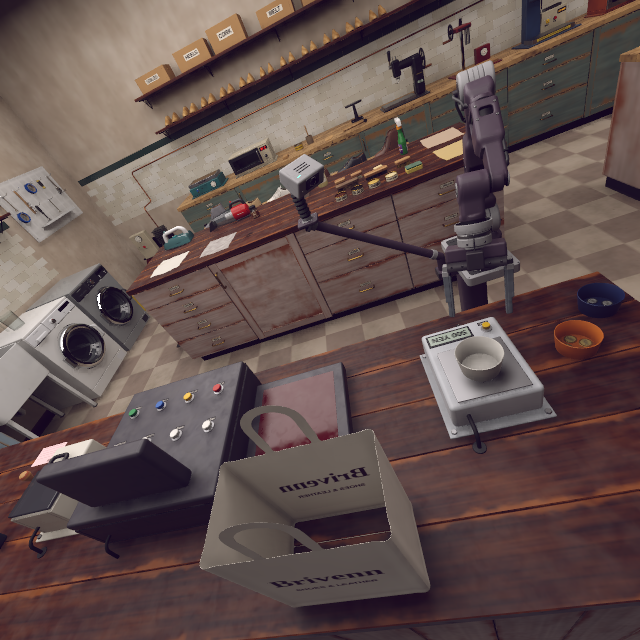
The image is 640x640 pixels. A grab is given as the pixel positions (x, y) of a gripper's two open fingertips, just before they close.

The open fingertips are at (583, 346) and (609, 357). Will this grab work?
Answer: Yes

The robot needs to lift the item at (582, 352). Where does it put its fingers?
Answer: [[551, 344], [597, 358]]

